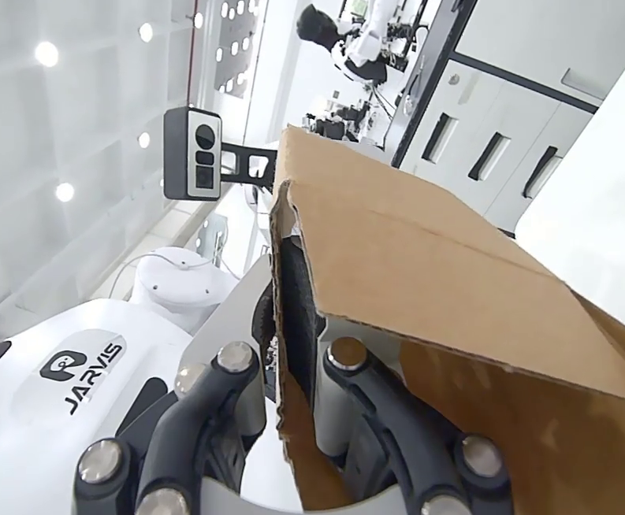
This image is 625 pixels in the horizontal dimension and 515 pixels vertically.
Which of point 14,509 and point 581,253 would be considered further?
point 581,253

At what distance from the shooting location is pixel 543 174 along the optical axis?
0.895 m

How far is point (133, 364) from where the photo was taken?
337mm

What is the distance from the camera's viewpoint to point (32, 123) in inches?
147.30

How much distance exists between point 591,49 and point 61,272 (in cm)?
554.1

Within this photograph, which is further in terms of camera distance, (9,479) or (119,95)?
(119,95)

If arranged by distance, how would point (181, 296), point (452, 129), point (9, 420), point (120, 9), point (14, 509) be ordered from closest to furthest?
point (14, 509) < point (9, 420) < point (181, 296) < point (452, 129) < point (120, 9)

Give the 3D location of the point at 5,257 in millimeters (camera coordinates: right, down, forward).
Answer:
(-3248, 2, 3863)

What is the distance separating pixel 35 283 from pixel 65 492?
16.986 feet

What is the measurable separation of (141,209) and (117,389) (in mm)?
6325

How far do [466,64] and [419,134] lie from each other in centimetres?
18.3

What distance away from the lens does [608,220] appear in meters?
0.479

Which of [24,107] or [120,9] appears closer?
[24,107]

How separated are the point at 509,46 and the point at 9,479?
0.988 meters

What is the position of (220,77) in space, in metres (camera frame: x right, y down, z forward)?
(-1.797, -3.372, 7.110)

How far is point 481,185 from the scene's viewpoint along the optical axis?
95.7cm

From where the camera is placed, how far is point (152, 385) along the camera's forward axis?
345mm

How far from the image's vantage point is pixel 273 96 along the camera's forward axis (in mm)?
7343

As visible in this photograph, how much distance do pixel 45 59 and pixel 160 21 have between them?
2.149m

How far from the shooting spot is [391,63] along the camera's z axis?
2.223m

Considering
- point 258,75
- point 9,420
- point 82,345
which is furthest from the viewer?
point 258,75

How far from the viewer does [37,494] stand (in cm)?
24.8

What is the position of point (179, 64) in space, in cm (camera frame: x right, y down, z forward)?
(-220.8, -312.4, 610.1)
